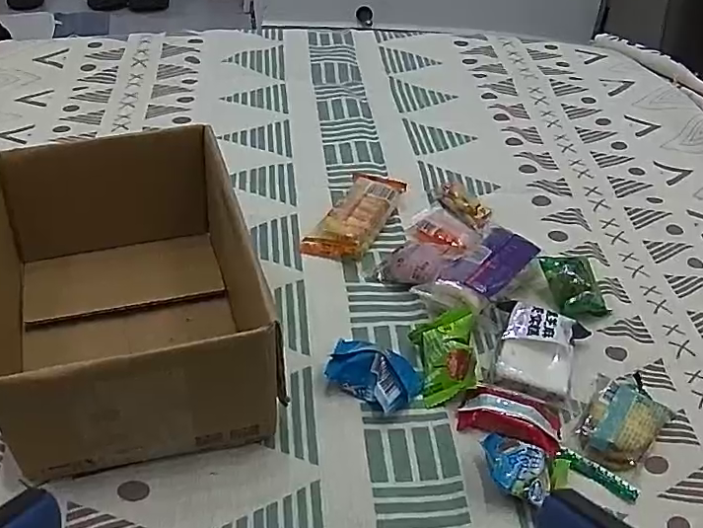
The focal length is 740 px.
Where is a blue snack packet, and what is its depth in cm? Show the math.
Position in the image: (377, 376)
Edge pixels: (334, 351), (414, 396)
Apparent size = √((414 − 334)² + (396 − 351)²) = 92 px
Actual size ≈ 5.6 cm
Depth = focal length × actual size / apparent size = 740 × 5.6 / 92 = 45.0 cm
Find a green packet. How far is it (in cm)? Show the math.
Position in the image: (443, 344)
Edge pixels: (440, 315), (452, 398)
Apparent size = √((452 − 440)² + (398 − 315)²) = 84 px
Actual size ≈ 5.4 cm
Depth = focal length × actual size / apparent size = 740 × 5.4 / 84 = 47.6 cm
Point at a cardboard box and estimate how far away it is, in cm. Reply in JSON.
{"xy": [124, 332], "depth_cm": 47.3}
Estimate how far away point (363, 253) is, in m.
0.55
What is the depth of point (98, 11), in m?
1.96
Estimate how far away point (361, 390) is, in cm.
45.1
